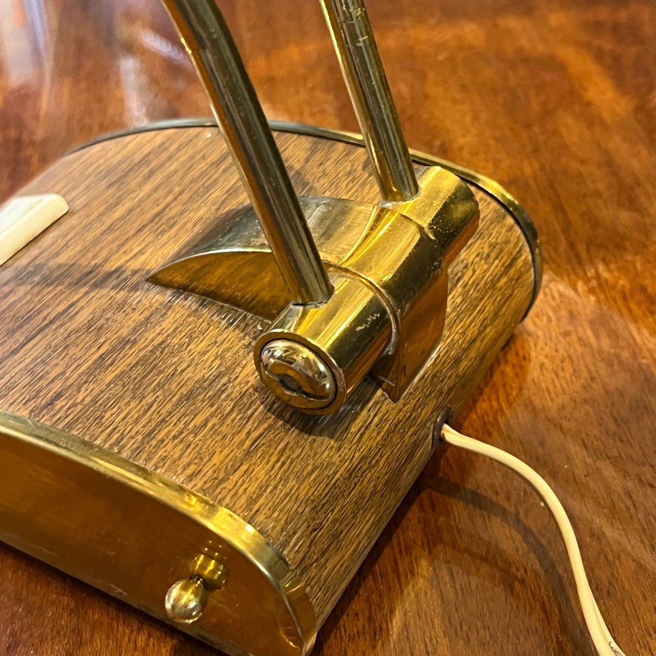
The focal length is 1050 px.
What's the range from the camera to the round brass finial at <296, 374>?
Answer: 22.5 cm
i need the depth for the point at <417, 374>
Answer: 26.1 cm
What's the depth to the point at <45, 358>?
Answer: 26.1 cm
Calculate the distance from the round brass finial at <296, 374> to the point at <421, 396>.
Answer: 4.8 cm
